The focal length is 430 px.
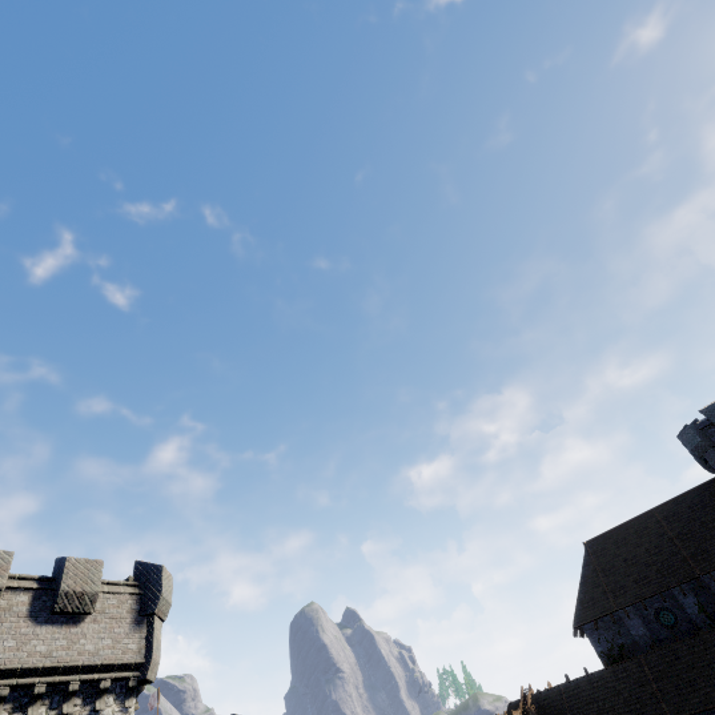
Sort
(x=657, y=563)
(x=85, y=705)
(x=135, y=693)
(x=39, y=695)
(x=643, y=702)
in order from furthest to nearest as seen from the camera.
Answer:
(x=657, y=563) > (x=643, y=702) > (x=135, y=693) > (x=85, y=705) > (x=39, y=695)

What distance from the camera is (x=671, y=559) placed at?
3154 cm

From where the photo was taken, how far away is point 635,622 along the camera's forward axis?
3085cm

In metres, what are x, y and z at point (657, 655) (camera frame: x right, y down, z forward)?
(19.34, 19.56, 28.36)

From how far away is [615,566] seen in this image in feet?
112

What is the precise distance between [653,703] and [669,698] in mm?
1002

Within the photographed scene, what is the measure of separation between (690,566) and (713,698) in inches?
308

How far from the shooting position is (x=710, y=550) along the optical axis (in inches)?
1191

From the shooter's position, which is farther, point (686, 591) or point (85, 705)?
point (686, 591)

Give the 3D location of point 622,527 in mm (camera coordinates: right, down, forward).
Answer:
(21700, 14275, 36161)

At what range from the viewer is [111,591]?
1565cm

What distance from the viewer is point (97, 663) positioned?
45.8ft

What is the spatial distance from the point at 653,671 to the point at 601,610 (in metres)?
4.66

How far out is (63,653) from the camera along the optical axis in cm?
1349

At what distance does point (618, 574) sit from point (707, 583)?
5486 millimetres

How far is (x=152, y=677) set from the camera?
1512 cm

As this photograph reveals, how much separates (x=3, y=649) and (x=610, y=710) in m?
34.2

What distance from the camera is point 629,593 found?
31839 mm

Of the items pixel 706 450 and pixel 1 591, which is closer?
pixel 1 591

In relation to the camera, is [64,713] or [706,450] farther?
[706,450]

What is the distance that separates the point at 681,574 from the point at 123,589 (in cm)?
3510

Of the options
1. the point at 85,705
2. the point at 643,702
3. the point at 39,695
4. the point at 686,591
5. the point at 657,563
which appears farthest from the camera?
the point at 657,563

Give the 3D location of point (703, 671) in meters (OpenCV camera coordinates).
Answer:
(20.52, 18.90, 26.15)
